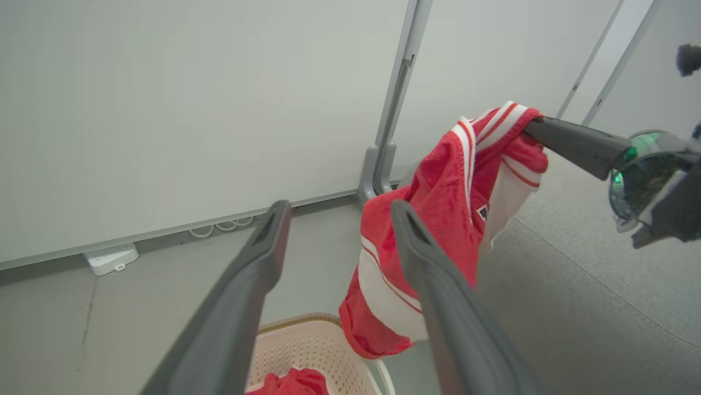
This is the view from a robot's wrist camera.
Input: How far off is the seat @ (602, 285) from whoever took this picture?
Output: 334 mm
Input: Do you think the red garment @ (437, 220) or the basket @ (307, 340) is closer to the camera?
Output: the red garment
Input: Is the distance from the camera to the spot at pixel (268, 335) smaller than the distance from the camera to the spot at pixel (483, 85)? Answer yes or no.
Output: yes
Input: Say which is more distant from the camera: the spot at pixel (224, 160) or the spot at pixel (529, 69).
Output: the spot at pixel (529, 69)
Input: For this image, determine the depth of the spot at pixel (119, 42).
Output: 411 mm
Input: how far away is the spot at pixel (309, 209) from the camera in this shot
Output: 905 mm
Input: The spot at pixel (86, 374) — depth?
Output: 428 mm
